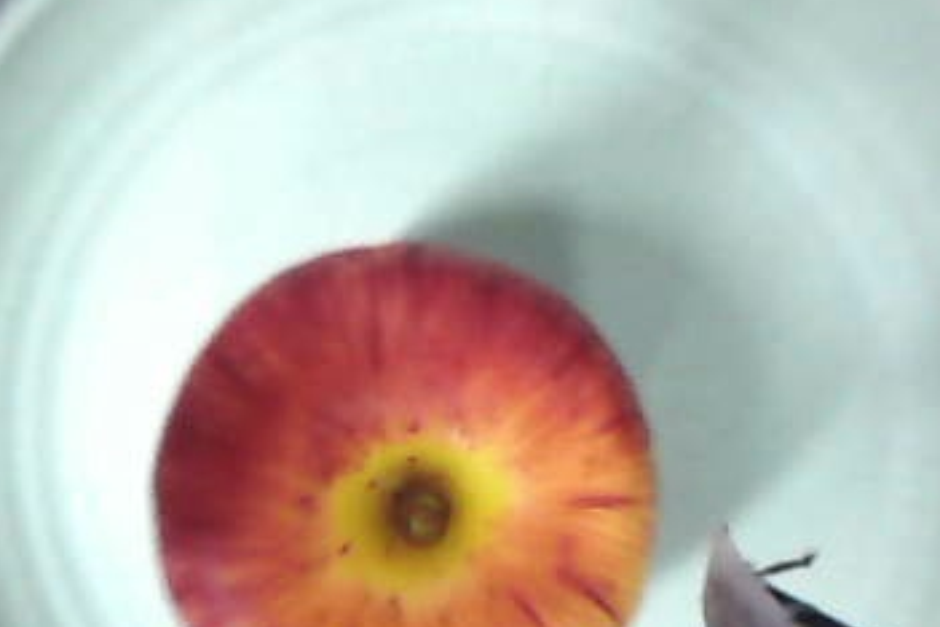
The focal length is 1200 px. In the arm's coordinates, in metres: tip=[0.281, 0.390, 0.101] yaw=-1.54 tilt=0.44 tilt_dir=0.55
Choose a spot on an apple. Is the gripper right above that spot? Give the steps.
Apple: pixel (405, 499)
Spot straight below the gripper: (334, 564)
Error right in the picture ≈ 0.008 m
Error up in the picture ≈ 0.009 m
Picture right, in the arm's axes = (cos(yaw), sin(yaw)) = (cos(-1.54), sin(-1.54)) = (0.031, -1.000)
Picture up, in the arm's axes = (-sin(yaw), cos(yaw)) = (1.000, 0.031)
Move = error right × picture right + error up × picture up = 0.008 × (0.031, -1.000) + 0.009 × (1.000, 0.031) = (0.009, -0.008) m
Goal = tip + move = (0.281, 0.390) + (0.009, -0.008) = (0.290, 0.382) m
Length of the move = √(0.009² + (-0.008)²) = 0.012 m
Lined up (within 0.02 m)? 0.012 < 0.02, so yes
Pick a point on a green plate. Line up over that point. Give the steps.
Green plate: pixel (95, 124)
Spot straight below the gripper: (334, 564)
Error right in the picture ≈ -0.054 m
Error up in the picture ≈ 0.068 m
Picture right, in the arm's axes = (cos(yaw), sin(yaw)) = (cos(-1.54), sin(-1.54)) = (0.031, -1.000)
Picture up, in the arm's axes = (-sin(yaw), cos(yaw)) = (1.000, 0.031)
Move = error right × picture right + error up × picture up = -0.054 × (0.031, -1.000) + 0.068 × (1.000, 0.031) = (0.066, 0.056) m
Goal = tip + move = (0.281, 0.390) + (0.066, 0.056) = (0.347, 0.446) m
Length of the move = √(0.066² + 0.056²) = 0.087 m
Lined up to begin with (within 0.02 m)? 0.087 ≥ 0.02, so no
